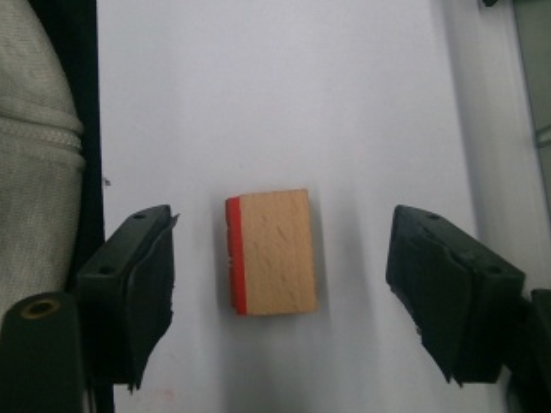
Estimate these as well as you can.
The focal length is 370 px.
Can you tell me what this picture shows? A small wooden block with a red side sits on a white surface between two black gripper fingers, with some grey fabric at the left edge.
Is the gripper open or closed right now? It is open.
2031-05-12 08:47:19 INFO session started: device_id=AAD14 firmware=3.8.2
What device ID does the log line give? The device ID is AAD14.
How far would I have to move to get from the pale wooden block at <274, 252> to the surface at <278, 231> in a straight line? 0.6 centimeters
